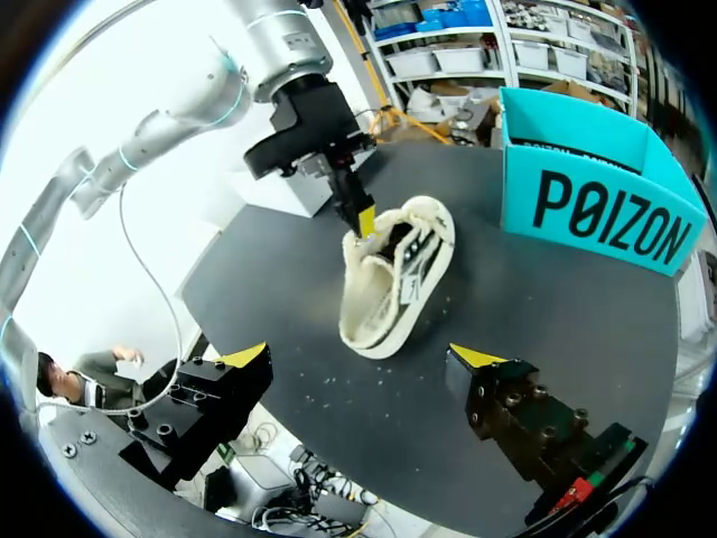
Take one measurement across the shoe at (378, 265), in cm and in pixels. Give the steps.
Real size: about 13.1 cm
Endpoints: (342, 245), (431, 295)
Size in pixels = sqrt((431 - 342)^2 + (295 - 245)^2) = 102 px
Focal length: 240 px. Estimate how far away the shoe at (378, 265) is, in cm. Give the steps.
Depth = focal length * real size / size in pixels = 240 * 13.1 / 102 = 30.8 cm
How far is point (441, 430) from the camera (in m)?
0.209
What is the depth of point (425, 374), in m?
0.258
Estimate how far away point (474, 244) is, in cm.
33.3
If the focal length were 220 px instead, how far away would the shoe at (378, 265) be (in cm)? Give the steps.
Depth = focal length * real size / size in pixels = 220 * 13.1 / 102 = 28.3 cm
